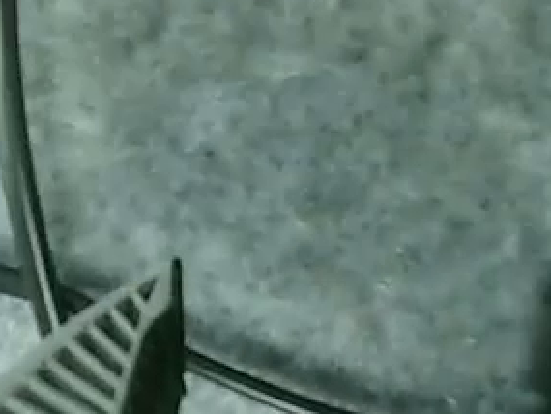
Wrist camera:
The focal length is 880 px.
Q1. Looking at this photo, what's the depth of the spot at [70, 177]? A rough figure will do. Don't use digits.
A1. thirteen centimetres

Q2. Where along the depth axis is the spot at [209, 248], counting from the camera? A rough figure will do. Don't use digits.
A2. thirteen centimetres

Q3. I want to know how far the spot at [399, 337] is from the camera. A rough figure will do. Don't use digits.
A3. thirteen centimetres

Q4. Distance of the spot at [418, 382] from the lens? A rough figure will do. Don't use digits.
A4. fourteen centimetres

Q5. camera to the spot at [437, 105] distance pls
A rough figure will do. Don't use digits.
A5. twelve centimetres

